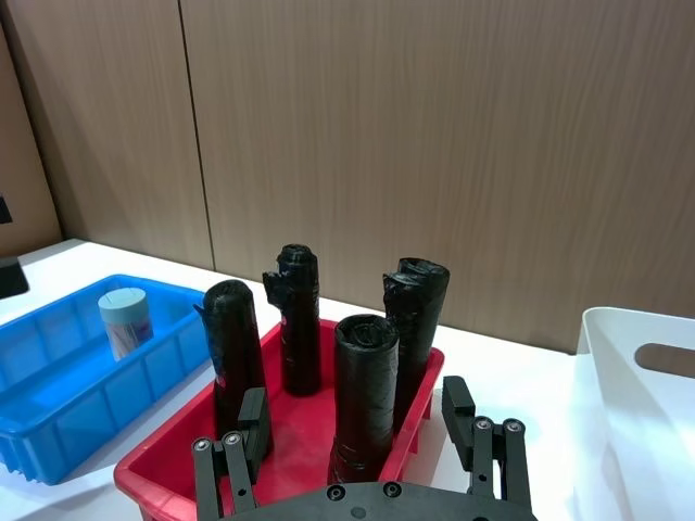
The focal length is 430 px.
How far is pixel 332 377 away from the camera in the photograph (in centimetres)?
47.6

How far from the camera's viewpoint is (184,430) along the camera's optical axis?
33.3cm

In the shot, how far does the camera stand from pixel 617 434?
408 millimetres

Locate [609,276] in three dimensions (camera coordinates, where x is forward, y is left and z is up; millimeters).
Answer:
(480, -299, -17)

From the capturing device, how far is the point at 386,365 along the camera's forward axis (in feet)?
0.873

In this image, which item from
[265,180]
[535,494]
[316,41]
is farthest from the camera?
[265,180]

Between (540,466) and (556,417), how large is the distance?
0.072 meters

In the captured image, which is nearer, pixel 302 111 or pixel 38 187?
pixel 302 111

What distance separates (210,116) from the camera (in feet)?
2.097

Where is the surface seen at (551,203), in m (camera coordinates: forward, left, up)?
(0.480, -0.231, 0.065)

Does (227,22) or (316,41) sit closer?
(316,41)

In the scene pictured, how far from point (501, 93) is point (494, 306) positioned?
0.259m

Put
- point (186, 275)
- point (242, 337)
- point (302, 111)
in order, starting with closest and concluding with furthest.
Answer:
point (242, 337), point (302, 111), point (186, 275)

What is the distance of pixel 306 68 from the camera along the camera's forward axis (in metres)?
0.547

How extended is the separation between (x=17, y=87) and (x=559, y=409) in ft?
3.323

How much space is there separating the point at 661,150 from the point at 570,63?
124 mm

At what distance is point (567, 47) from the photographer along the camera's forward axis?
0.420m

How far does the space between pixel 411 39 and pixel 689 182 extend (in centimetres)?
32.2

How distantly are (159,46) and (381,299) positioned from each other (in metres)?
0.501

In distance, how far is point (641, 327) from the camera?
39.7 centimetres

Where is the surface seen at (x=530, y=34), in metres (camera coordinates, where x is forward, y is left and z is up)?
(0.429, -0.187, 0.230)

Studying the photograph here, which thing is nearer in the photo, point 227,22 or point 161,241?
point 227,22

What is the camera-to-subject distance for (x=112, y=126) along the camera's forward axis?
73.2cm
